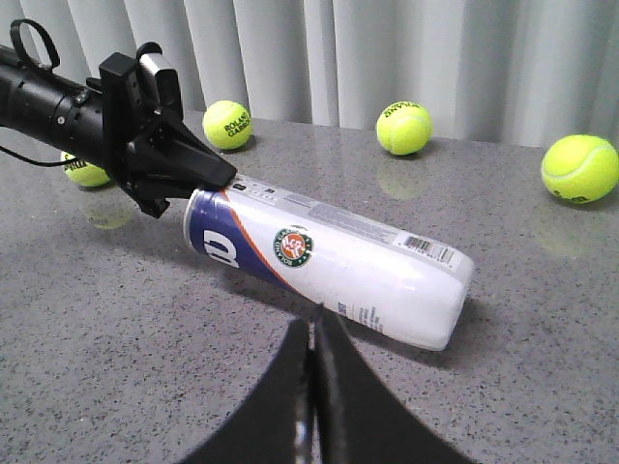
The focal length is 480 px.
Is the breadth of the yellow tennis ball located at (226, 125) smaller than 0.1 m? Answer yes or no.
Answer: yes
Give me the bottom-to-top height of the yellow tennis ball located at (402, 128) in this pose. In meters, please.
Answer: 0.06
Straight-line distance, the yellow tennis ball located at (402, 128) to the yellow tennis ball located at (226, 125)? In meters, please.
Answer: 0.24
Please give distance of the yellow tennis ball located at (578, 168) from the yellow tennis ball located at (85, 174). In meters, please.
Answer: 0.55
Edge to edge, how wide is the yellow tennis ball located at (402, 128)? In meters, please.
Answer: 0.07
